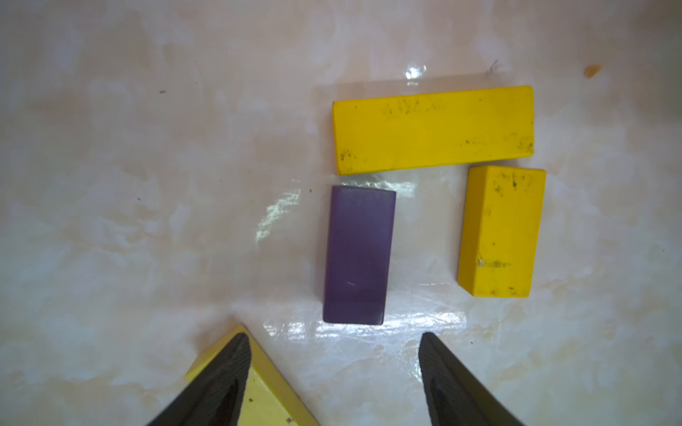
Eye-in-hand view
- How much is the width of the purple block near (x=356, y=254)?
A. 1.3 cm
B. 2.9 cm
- B. 2.9 cm
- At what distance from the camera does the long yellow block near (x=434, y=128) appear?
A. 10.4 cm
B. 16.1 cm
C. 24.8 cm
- A. 10.4 cm
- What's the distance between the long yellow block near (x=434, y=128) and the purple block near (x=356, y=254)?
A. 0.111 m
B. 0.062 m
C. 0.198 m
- B. 0.062 m
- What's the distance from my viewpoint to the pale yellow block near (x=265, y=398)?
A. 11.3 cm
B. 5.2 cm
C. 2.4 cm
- A. 11.3 cm
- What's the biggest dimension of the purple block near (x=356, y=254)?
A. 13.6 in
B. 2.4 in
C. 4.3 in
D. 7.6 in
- B. 2.4 in
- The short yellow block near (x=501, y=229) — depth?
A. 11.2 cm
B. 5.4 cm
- A. 11.2 cm
